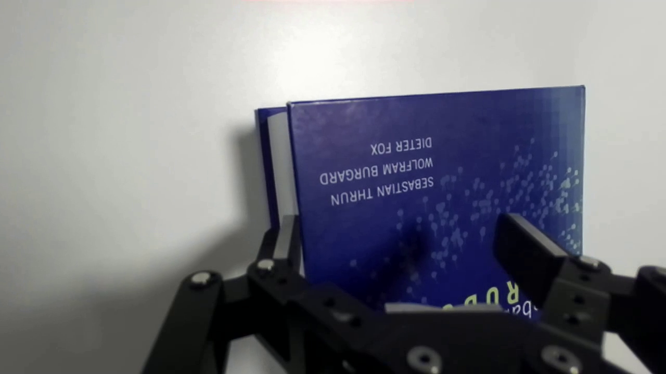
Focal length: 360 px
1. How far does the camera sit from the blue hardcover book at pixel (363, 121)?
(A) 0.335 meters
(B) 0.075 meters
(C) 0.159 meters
(C)
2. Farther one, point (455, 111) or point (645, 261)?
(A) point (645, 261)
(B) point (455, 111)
(A)
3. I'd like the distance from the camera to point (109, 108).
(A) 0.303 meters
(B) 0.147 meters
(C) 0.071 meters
(B)
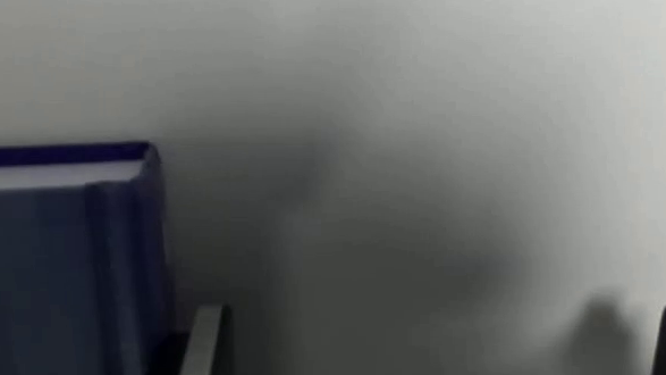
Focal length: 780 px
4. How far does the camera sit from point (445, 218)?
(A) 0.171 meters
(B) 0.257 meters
(A)
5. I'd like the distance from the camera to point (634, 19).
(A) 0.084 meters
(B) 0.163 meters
(B)
